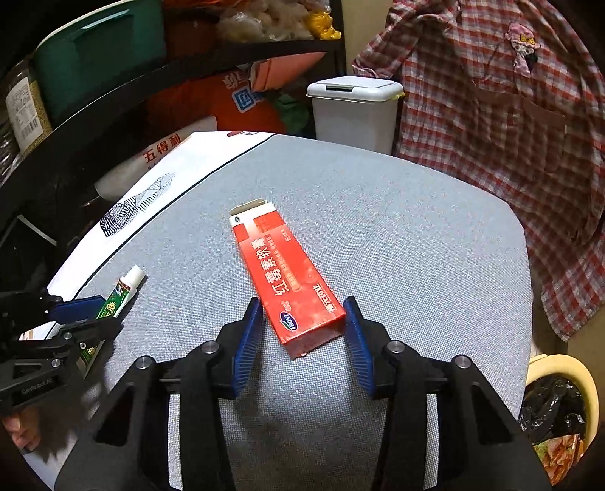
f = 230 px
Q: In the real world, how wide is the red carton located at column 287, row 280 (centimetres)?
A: roughly 3.3 cm
